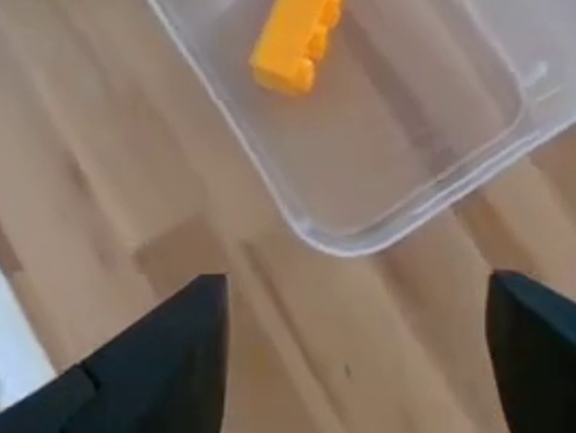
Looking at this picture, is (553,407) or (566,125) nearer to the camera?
(553,407)

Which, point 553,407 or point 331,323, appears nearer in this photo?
point 553,407

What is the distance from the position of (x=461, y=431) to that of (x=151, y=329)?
0.256 m

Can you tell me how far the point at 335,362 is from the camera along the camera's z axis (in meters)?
0.313

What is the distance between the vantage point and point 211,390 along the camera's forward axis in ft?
0.305

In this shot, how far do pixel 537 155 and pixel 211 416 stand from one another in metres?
0.265

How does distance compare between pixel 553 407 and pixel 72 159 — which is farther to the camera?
pixel 72 159

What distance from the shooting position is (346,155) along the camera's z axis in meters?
0.322

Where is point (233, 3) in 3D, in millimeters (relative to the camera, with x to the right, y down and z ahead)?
(-26, -101, 330)

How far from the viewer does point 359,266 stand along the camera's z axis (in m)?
0.317

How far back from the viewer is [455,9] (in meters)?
0.328

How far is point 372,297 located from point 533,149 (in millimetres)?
100

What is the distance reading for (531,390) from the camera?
9.0cm

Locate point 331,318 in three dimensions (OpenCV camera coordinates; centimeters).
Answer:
(1.9, 4.5, 31.5)

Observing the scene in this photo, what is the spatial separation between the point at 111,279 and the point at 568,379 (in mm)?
261

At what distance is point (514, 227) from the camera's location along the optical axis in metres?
0.318

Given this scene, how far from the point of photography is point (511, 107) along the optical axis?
0.323 m
